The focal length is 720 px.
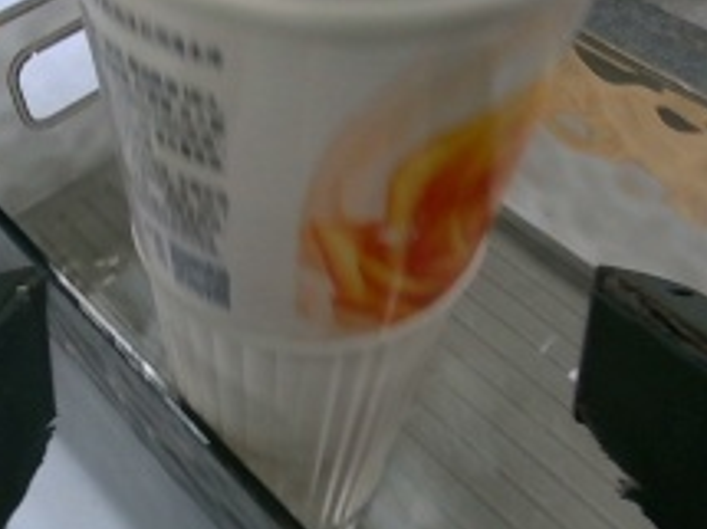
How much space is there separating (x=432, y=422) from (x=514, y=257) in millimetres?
68

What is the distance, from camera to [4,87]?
0.664 feet

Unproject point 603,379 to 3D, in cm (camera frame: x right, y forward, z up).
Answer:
(3.1, 9.6, -1.5)

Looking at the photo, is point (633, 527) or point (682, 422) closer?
point (682, 422)

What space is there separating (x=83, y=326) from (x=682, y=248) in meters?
0.174

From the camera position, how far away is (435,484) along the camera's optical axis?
20.5 centimetres

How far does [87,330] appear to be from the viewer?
15.2cm

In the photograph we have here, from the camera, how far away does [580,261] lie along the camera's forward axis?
0.832 ft

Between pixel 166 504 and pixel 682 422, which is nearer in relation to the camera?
pixel 682 422

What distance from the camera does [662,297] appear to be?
0.305 feet

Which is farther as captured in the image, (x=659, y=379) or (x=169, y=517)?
(x=169, y=517)

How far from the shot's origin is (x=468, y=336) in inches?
9.18

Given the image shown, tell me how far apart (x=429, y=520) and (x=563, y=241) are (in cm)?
10.9

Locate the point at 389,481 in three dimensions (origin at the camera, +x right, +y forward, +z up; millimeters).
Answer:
(9, 204, -61)

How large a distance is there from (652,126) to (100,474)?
0.181 meters

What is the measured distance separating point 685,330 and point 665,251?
0.157 m

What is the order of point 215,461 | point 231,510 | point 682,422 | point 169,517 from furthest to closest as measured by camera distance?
1. point 169,517
2. point 231,510
3. point 215,461
4. point 682,422

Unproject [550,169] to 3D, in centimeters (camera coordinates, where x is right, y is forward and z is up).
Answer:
(6.2, 24.2, 3.1)

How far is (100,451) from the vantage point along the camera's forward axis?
0.652 feet

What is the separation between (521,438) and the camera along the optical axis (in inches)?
8.50

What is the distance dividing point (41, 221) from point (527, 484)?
0.176 metres

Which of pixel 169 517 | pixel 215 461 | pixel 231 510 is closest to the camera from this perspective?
pixel 215 461

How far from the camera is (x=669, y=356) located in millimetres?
84
